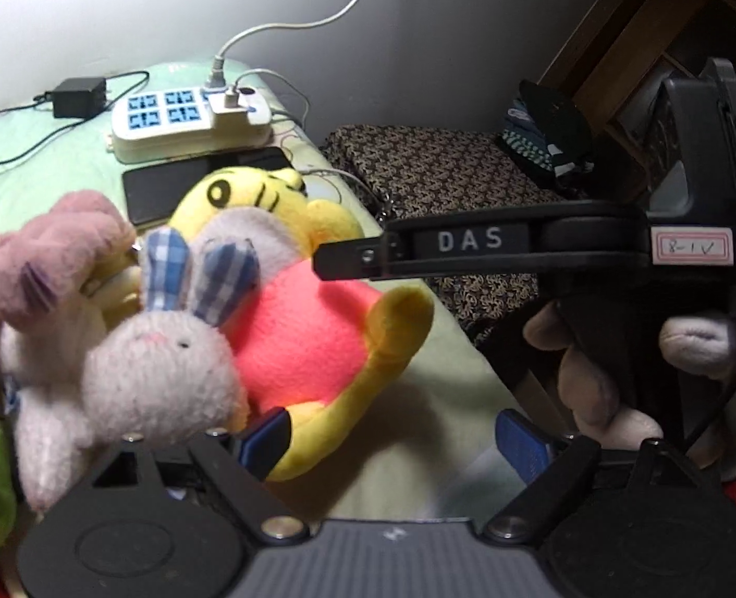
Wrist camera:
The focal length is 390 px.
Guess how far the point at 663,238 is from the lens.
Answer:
Estimated at 81 mm.
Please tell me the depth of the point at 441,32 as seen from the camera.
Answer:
Roughly 638 mm.
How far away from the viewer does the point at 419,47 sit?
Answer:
Depth: 650 mm.
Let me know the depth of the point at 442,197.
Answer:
Estimated at 664 mm.
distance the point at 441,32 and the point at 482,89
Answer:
Approximately 270 mm.
